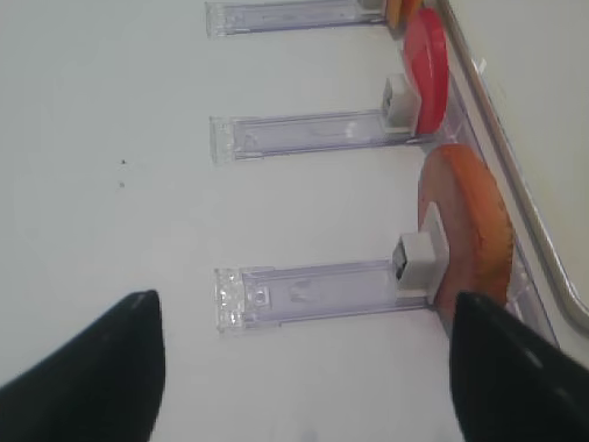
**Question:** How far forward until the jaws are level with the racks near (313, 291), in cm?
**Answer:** 19.4cm in the pointing direction.

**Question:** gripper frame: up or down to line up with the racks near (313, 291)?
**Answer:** It's down in the gripper's frame.

